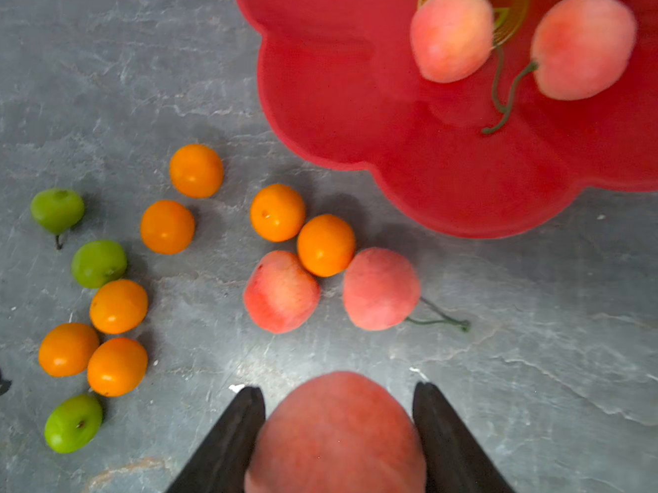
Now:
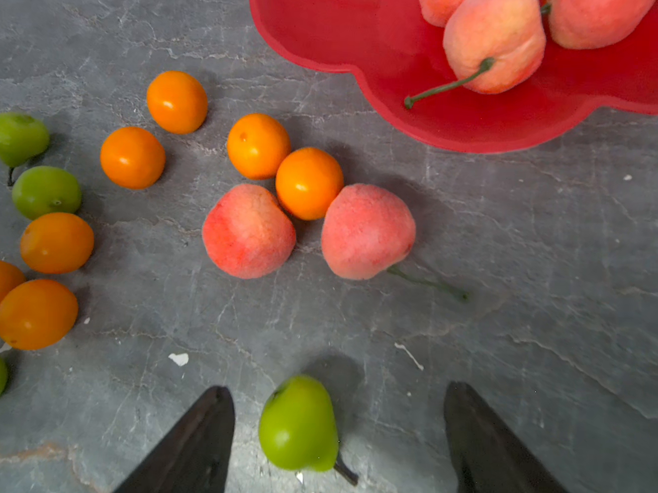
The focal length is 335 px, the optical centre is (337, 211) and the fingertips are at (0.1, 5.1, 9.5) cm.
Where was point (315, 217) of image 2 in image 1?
[334, 274]
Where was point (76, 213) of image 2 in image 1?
[126, 275]
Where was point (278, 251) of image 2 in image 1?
[308, 311]
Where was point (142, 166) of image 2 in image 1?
[178, 236]
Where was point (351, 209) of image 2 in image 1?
[367, 282]
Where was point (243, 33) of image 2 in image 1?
[243, 86]
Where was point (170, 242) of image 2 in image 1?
[212, 293]
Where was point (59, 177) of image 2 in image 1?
[108, 249]
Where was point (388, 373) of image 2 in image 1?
[407, 391]
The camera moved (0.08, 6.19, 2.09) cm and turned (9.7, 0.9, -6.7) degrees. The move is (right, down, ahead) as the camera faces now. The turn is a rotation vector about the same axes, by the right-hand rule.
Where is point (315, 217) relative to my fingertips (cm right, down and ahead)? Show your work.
In image 1: (334, 274)
Lens distortion: small
Without the rotation = (334, 274) rotated by (-9.7, -0.9, 6.7) degrees = (317, 334)
Disparity in y = 334 − 217 = 117 px
Pixels from centre = 334 − 211 = 123 px
Depth = (focal length × move down − pixels from centre × move ahead) / disparity = (335 × 6.19 − 123 × 2.09) / 117 = (2073.65 − 257.07) / 117 = 1816.58 / 117 = 15.5 cm
Right of the camera = (x − centre x) × depth / focal length = (315 − 337) × 15.5 / 335 = -1.0 cm
Down from the camera = (y − centre y) × depth / focal length = (217 − 211) × 15.5 / 335 = 0.3 cm
From the fingertips = (right, down, depth) − fingertips = (-1.0, 0.3, 15.5) − (0.1, 5.1, 9.5) = (-1.1, -4.8, 6.0) cm
Between the fingers? no
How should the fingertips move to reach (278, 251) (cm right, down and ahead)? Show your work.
In image 1: (308, 311)
Lens distortion: small
Without the rotation = (308, 311) rotated by (-9.7, -0.9, 6.7) degrees = (285, 372)
Disparity in y = 372 − 251 = 121 px
Pixels from centre = 372 − 211 = 161 px
Depth = (focal length × move down − pixels from centre × move ahead) / disparity = (335 × 6.19 − 161 × 2.09) / 121 = (2073.65 − 336.49) / 121 = 1737.16 / 121 = 14.4 cm
Right of the camera = (x − centre x) × depth / focal length = (278 − 337) × 14.4 / 335 = -2.5 cm
Down from the camera = (y − centre y) × depth / focal length = (251 − 211) × 14.4 / 335 = 1.7 cm
From the fingertips = (right, down, depth) − fingertips = (-2.5, 1.7, 14.4) − (0.1, 5.1, 9.5) = (-2.6, -3.4, 4.9) cm
Between the fingers? no
